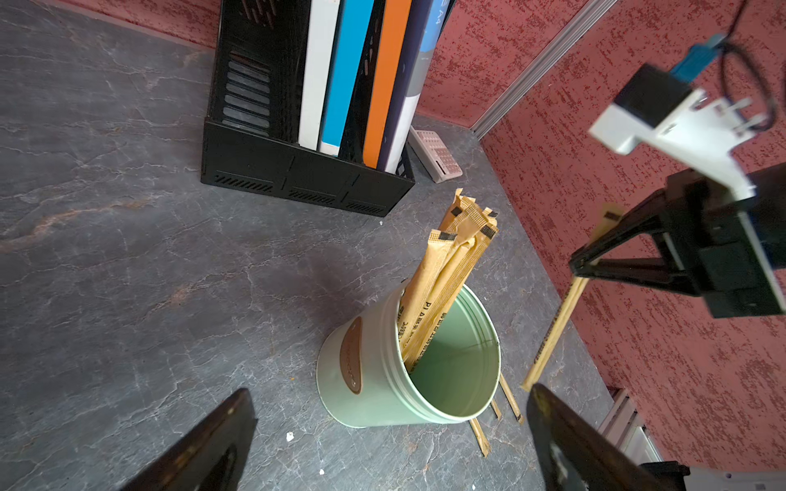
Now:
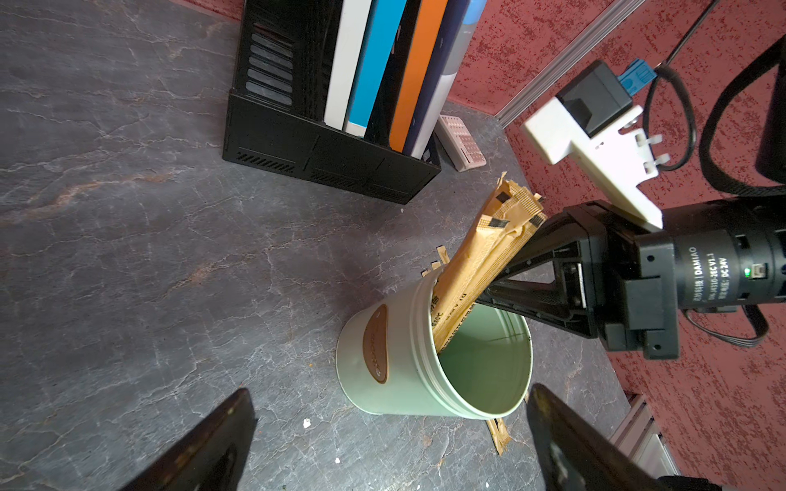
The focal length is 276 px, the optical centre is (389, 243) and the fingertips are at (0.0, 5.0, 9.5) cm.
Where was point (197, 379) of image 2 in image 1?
[177, 399]
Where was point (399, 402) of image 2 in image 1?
[375, 411]
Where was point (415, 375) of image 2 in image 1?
[386, 384]
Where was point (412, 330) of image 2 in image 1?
[382, 341]
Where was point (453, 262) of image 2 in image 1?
[416, 273]
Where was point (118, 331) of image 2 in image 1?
[97, 355]
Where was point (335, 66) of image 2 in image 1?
[305, 91]
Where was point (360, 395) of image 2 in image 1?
[338, 407]
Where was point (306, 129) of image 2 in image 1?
[281, 151]
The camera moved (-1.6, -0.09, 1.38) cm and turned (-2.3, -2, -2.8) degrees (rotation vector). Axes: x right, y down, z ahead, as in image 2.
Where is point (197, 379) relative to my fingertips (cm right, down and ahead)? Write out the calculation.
In image 1: (177, 399)
Lens distortion: small
With the camera's turn undone = (177, 399) rotated by (2.3, 2, 2.8) degrees = (189, 371)
Disparity in x = 189 - 197 = -8 px, too small to triangulate
Depth by eye ≈ 22.4 cm
Right of the camera ≈ -15.7 cm
Down from the camera ≈ 10.4 cm
Offset = (right, down, depth) - fingertips = (-15.7, 10.4, 22.4) - (0.0, 5.0, 9.5) = (-15.7, 5.4, 12.9) cm
Between the fingers? no
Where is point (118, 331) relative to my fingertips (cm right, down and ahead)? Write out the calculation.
In image 1: (97, 355)
Lens distortion: small
With the camera's turn undone = (97, 355) rotated by (2.3, 2, 2.8) degrees = (116, 325)
Disparity in y = 325 - 331 = -6 px, too small to triangulate
Depth by eye ≈ 21.1 cm
Right of the camera ≈ -20.8 cm
Down from the camera ≈ 6.3 cm
Offset = (right, down, depth) - fingertips = (-20.8, 6.3, 21.1) - (0.0, 5.0, 9.5) = (-20.8, 1.3, 11.6) cm
Between the fingers? no
